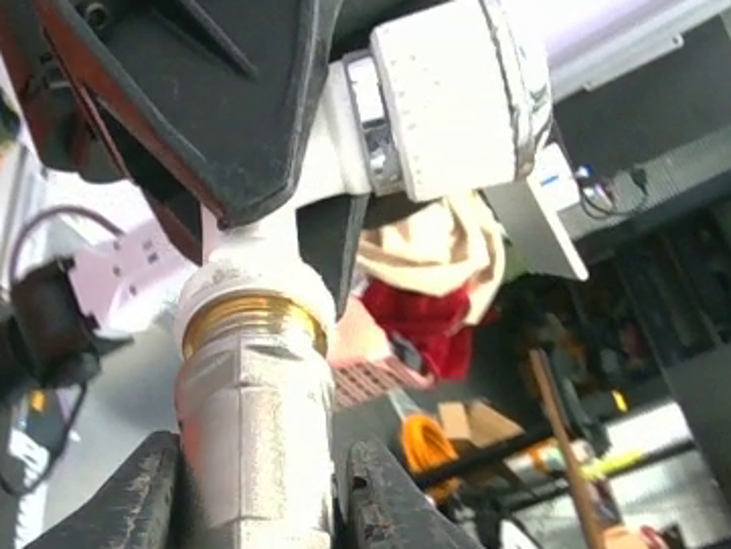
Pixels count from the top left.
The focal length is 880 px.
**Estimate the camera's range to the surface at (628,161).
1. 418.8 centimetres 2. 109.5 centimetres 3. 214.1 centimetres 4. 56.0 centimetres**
2

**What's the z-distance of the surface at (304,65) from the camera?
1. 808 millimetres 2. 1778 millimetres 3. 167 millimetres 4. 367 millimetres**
3

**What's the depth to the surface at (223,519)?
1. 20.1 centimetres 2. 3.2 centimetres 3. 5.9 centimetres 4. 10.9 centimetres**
4

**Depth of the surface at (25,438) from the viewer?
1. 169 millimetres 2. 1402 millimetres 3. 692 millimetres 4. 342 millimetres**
3

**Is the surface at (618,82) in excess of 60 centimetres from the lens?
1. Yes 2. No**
1

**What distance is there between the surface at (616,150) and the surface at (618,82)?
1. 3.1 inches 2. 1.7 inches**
1

